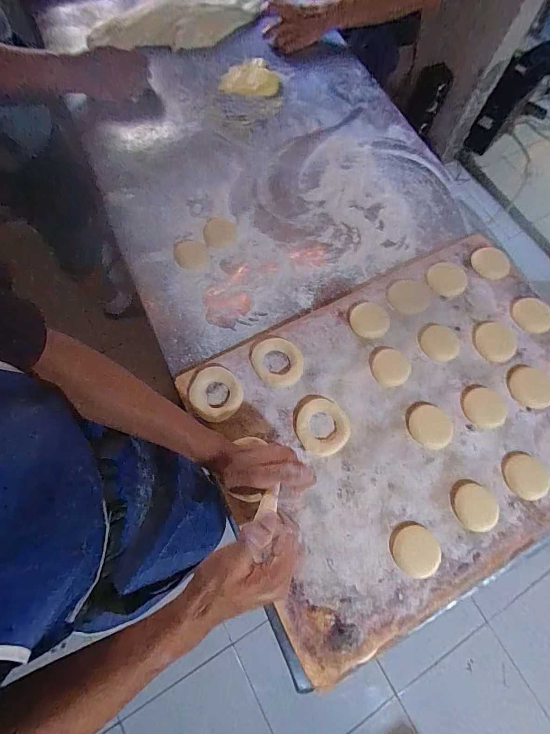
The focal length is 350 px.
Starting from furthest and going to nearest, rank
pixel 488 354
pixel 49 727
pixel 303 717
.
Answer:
pixel 303 717 > pixel 488 354 > pixel 49 727

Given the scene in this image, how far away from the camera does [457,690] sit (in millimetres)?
1145

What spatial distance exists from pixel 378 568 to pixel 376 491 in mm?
91

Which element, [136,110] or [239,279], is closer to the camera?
[239,279]

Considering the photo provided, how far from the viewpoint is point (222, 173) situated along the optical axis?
0.68 metres

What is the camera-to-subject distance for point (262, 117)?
73.8 centimetres

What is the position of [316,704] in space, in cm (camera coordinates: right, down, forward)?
(13.4, 109.2, 114.2)

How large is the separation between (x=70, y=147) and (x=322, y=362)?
0.83 m

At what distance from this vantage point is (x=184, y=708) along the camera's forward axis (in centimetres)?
112.7

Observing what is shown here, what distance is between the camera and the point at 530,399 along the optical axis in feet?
1.72

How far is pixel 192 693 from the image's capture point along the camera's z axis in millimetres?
1143

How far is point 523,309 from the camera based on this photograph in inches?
22.68

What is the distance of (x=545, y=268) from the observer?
1.75m

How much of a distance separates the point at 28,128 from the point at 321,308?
832mm

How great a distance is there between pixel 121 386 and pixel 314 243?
423 mm

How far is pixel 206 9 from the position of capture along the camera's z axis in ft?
2.94

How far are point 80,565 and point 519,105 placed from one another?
2.73 metres

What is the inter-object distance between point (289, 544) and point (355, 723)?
4.147ft

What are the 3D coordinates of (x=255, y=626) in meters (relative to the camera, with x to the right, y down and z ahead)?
(-0.065, 0.880, 1.195)

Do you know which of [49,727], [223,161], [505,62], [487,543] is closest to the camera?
[49,727]

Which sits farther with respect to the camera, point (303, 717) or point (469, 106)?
point (469, 106)

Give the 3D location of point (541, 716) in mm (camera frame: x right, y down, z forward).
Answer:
(860, 1123, 1131)

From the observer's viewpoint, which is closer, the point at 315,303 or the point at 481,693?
the point at 315,303
